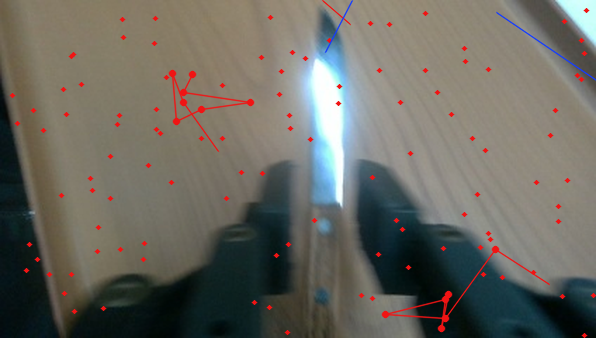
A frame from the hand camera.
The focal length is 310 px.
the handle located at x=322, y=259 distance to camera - 12.1 cm
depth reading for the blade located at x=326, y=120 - 15.2 cm
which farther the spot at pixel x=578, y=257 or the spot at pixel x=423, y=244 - the spot at pixel x=578, y=257
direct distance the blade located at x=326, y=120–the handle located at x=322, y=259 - 6.7 cm
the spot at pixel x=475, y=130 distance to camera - 14.5 cm
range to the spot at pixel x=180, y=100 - 16.2 cm
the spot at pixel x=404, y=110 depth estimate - 15.0 cm
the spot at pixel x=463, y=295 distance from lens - 5.2 cm
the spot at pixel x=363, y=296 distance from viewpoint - 13.1 cm
